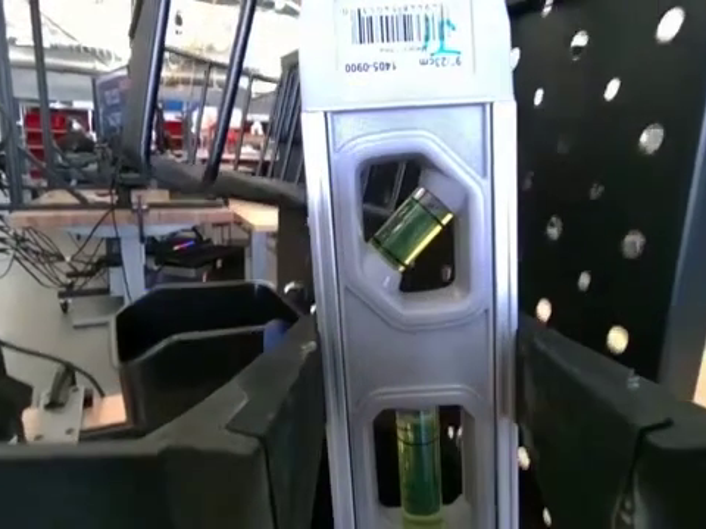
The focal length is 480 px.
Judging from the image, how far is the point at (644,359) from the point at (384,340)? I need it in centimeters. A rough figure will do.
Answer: 7 centimeters
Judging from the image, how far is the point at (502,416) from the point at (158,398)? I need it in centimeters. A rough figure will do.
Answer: 20 centimeters
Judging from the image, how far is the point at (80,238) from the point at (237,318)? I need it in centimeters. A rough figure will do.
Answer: 187 centimeters
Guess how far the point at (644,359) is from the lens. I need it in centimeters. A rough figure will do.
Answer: 11 centimeters
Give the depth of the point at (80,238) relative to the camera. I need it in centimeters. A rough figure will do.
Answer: 192 centimeters
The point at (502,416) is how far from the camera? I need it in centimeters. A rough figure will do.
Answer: 10 centimeters
